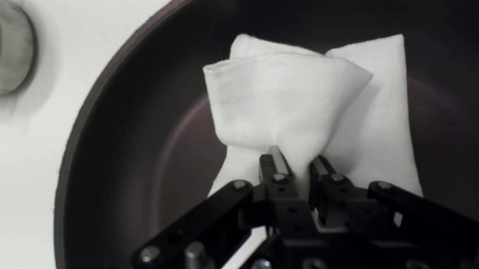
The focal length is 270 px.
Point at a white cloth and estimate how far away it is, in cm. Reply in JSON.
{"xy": [296, 100], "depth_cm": 14.7}
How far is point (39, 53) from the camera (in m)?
0.25
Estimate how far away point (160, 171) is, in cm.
20.4
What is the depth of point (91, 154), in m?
0.17
